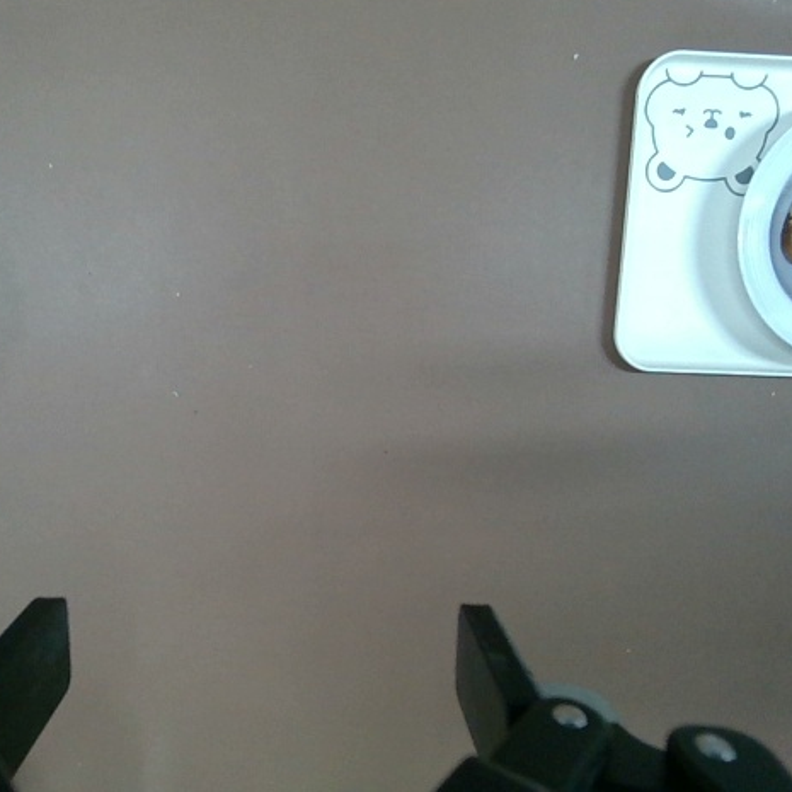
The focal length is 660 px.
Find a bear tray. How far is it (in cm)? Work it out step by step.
Location: (683, 331)
Edges: (729, 374), (741, 54)
Span in the image = √((741 - 729)² + (374 - 54)²) = 320 px
Actual span ≈ 27.0 cm
Depth = focal length × actual span / span in the image = 660 × 27.0 / 320 = 55.7 cm
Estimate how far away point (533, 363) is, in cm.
57.9
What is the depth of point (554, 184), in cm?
56.1
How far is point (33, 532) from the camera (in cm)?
58.4
